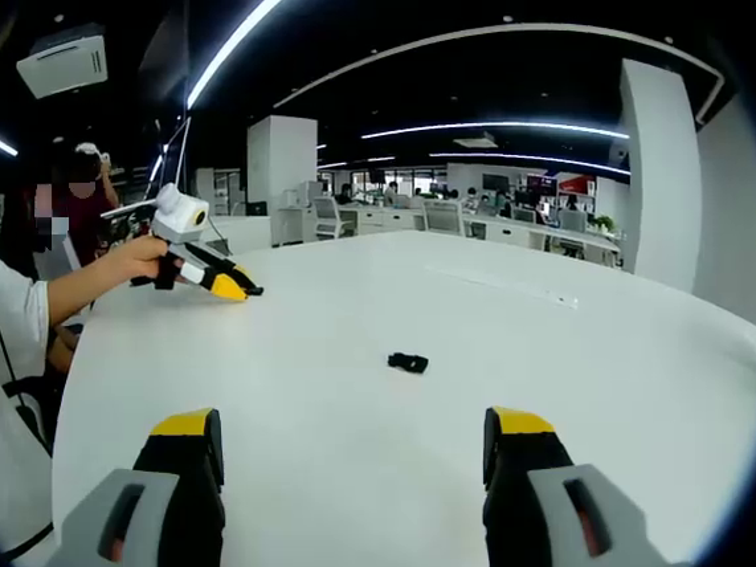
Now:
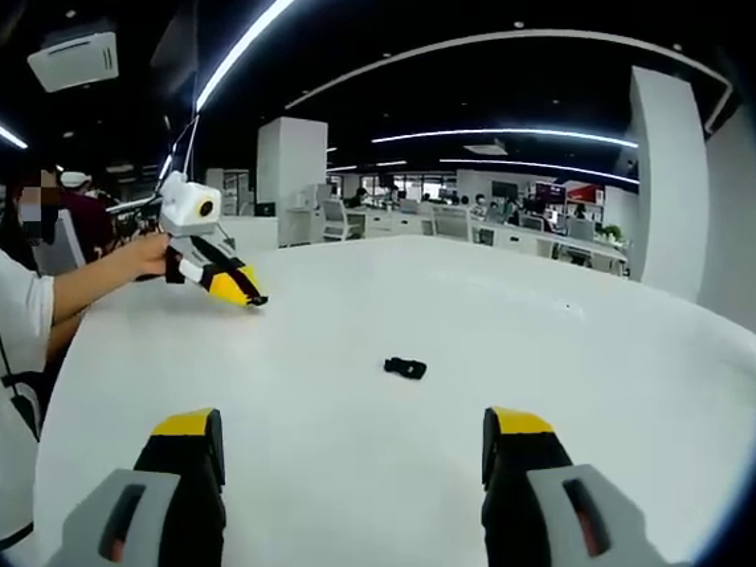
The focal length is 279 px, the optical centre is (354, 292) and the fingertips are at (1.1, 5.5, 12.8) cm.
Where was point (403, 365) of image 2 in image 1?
[406, 360]
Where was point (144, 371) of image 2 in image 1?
[152, 373]
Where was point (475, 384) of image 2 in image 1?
[474, 378]
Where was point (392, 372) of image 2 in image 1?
[395, 367]
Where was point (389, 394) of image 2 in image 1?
[389, 390]
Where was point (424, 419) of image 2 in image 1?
[426, 412]
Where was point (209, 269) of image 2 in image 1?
[209, 271]
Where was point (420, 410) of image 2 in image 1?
[421, 405]
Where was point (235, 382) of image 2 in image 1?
[232, 379]
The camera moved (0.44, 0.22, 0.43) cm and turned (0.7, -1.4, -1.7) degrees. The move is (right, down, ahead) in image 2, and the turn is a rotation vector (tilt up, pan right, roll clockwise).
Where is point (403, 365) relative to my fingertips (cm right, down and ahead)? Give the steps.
In image 1: (406, 360)
Lens distortion: small
Without the rotation = (406, 360) rotated by (-0.7, 1.4, 1.7) degrees = (411, 366)
Parallax in x = 411 - 403 = 8 px, too small to triangulate
Depth ≈ 21.3 cm
Right of the camera ≈ 3.9 cm
Down from the camera ≈ 5.8 cm
From the fingertips = (right, down, depth) - fingertips = (3.9, 5.8, 21.3) - (1.1, 5.5, 12.8) = (2.8, 0.3, 8.5) cm
If I closed now, would that point be between the fingertips? no
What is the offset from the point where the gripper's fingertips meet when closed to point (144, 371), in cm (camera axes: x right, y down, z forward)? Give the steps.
In image 1: (152, 373)
Lens distortion: too large to triangulate
Depth ≈ 18.7 cm
Right of the camera ≈ -18.4 cm
Down from the camera ≈ 7.0 cm
From the fingertips = (right, down, depth) - fingertips = (-18.4, 7.0, 18.7) - (1.1, 5.5, 12.8) = (-19.5, 1.5, 5.9) cm
If I closed now, would that point be between the fingertips? no
